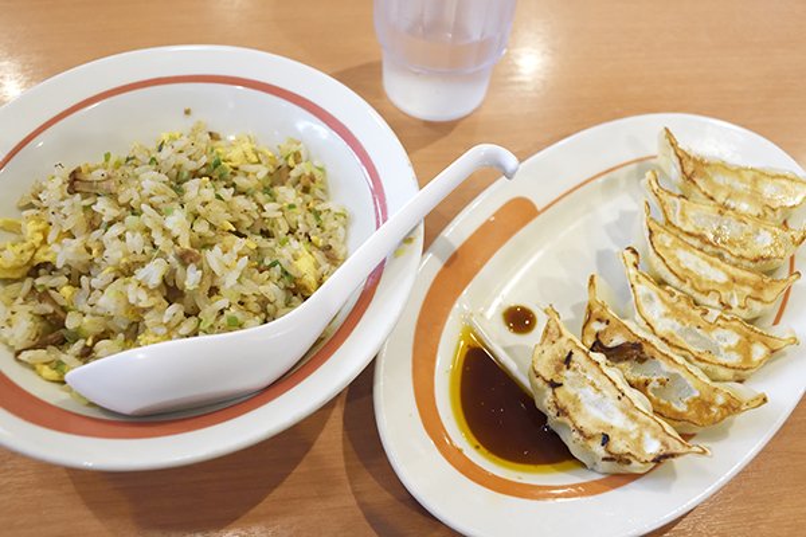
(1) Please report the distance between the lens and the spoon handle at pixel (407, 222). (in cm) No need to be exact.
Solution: 33 centimetres
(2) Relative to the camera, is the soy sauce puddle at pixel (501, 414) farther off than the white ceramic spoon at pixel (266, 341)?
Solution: yes
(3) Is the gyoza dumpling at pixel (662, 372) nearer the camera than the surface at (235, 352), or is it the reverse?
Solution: the surface at (235, 352)
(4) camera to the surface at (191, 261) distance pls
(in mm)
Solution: 325 millimetres
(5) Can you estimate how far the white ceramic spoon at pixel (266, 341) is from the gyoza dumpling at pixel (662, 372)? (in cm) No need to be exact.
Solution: 15 centimetres
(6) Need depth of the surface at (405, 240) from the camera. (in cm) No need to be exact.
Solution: 33 centimetres
